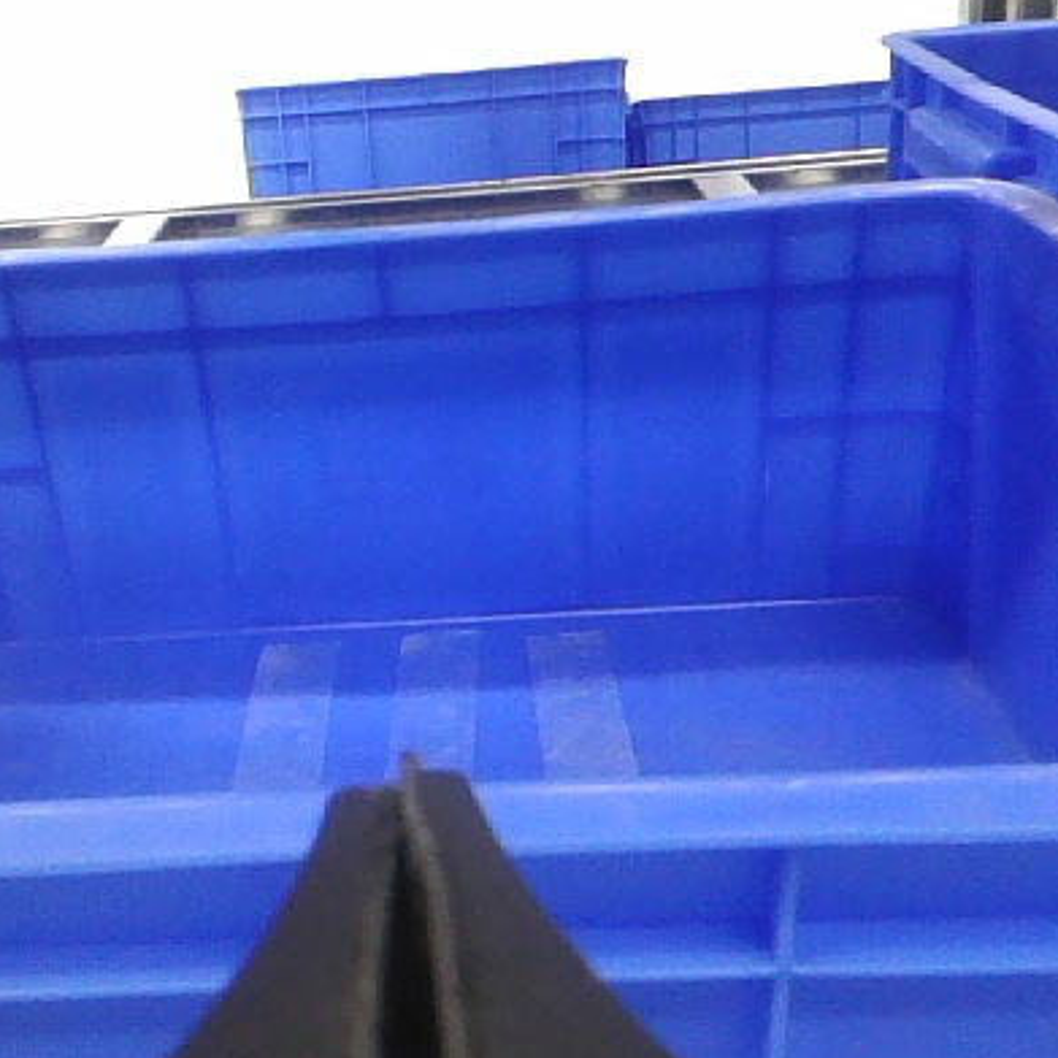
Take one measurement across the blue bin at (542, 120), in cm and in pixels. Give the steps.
Physical size ≈ 42.9 cm
Edge pixels: (246, 145), (626, 113)
Size in pixels = √((626 - 246)² + (145 - 113)²) = 381 px
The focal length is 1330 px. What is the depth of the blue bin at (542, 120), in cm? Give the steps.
Depth = focal length × physical size / size in pixels = 1330 × 42.9 / 381 = 149.8 cm
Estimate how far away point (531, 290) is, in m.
0.471
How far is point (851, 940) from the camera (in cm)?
19.6
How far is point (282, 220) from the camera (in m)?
1.158
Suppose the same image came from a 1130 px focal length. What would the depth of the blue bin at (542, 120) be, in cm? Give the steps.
Depth = focal length × physical size / size in pixels = 1130 × 42.9 / 381 = 127.2 cm
